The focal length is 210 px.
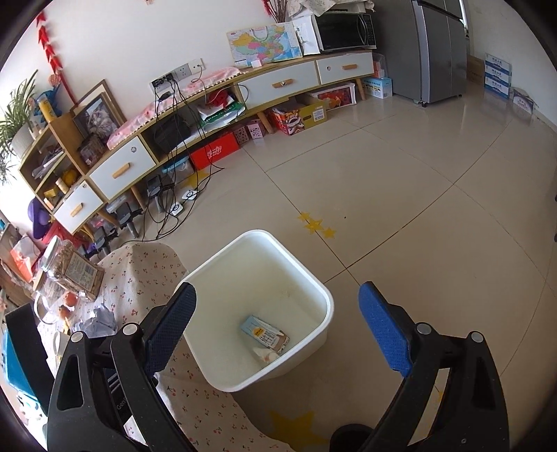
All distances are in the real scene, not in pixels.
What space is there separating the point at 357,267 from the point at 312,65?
3.622 ft

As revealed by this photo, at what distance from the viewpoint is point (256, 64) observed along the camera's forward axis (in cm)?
93.0

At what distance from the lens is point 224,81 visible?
861 millimetres

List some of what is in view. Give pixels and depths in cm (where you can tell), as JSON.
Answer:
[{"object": "small blue carton", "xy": [265, 335], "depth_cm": 48.3}, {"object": "long low cabinet", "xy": [279, 83], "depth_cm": 96.8}, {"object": "crumpled paper ball", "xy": [99, 320]}, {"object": "grey fridge", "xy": [428, 49]}, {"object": "white bin", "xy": [315, 287], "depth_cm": 29.2}, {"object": "crumpled white wrapper", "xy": [265, 355], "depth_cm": 45.3}]

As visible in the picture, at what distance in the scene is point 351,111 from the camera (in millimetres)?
1173

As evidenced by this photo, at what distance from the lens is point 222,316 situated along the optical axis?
1.467 feet

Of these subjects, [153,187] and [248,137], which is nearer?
[153,187]

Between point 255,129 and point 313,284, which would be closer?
point 313,284

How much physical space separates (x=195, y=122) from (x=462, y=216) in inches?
50.85

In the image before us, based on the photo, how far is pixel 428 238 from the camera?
1.783ft

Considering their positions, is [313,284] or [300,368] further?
[300,368]

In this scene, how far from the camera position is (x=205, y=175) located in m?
1.091

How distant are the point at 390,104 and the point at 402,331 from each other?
157.6 centimetres

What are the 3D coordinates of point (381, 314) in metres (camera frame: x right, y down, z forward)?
(0.044, 0.037, 0.079)

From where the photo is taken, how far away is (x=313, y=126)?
1.136 meters

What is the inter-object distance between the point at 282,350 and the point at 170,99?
3.766ft

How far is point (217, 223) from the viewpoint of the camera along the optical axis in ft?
2.729

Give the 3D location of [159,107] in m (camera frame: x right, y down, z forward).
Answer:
(-0.594, -0.596, 0.825)
